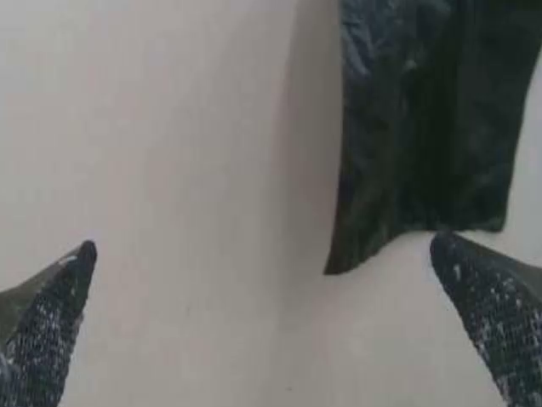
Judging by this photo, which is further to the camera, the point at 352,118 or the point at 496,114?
the point at 496,114

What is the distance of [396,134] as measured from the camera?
0.459 meters

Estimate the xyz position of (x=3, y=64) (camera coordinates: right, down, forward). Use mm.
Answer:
(-270, -106, 394)

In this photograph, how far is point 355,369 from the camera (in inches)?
22.56

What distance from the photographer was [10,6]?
384 mm

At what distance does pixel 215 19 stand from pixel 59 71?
0.166 m

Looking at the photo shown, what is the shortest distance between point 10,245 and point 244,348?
298mm

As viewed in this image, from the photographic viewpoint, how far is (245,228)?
49.5 centimetres

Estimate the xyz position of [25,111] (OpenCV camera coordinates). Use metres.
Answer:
(-0.256, -0.073, 0.410)

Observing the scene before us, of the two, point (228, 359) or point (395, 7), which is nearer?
point (395, 7)

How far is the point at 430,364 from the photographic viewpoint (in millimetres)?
590

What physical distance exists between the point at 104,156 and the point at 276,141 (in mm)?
192

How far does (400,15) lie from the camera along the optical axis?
42.5cm

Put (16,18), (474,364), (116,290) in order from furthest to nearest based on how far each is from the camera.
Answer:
(474,364), (116,290), (16,18)

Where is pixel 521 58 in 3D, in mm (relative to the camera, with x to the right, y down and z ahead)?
(279, -122, 491)

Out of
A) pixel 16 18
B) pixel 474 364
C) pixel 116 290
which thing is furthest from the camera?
pixel 474 364

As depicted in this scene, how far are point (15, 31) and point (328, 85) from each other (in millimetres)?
327

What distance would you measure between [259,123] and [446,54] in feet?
0.676

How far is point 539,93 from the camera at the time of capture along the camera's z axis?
515mm

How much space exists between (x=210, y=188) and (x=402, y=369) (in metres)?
0.330

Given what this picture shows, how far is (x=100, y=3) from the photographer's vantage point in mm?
401

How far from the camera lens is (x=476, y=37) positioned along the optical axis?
1.542 ft

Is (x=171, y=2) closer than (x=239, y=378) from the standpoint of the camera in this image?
Yes
